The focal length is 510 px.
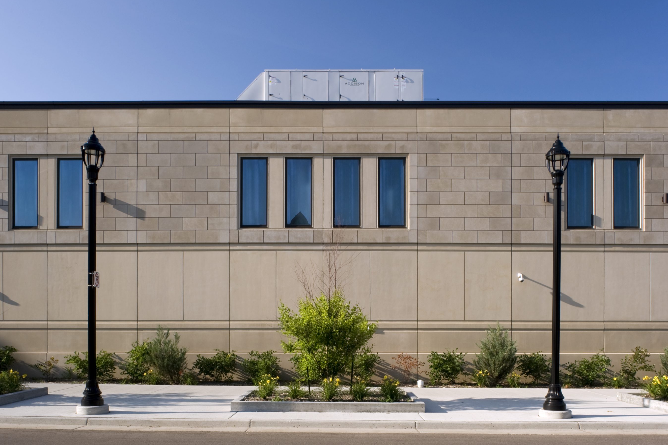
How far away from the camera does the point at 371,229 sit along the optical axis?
1570cm

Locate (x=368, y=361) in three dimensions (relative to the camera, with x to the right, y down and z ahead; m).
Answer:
(0.92, 3.71, 13.55)

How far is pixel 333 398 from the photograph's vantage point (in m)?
11.7

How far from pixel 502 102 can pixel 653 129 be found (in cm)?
480

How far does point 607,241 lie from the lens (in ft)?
51.8

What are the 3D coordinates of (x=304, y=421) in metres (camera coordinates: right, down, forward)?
(-0.61, 4.11, 10.44)

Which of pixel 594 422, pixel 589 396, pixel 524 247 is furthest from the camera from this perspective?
pixel 524 247

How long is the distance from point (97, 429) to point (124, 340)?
18.3ft

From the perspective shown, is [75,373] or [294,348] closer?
[294,348]

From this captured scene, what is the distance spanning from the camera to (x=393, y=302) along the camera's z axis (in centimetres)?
1554

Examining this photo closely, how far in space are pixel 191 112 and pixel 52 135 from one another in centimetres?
440

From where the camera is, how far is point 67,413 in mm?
10851

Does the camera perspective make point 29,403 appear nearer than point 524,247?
Yes

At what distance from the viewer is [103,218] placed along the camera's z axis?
51.0ft

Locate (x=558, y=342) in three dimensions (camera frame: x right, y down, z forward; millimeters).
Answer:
(4898, 2619, 11155)

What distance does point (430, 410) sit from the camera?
11507 mm

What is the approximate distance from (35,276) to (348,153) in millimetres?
10406

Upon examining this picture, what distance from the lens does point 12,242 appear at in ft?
50.9

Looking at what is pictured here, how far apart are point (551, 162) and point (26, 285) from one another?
15.5 m

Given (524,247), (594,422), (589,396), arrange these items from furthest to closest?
(524,247)
(589,396)
(594,422)

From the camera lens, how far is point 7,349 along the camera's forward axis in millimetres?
15031

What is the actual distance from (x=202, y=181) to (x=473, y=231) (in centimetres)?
849

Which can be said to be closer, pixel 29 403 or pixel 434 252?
pixel 29 403
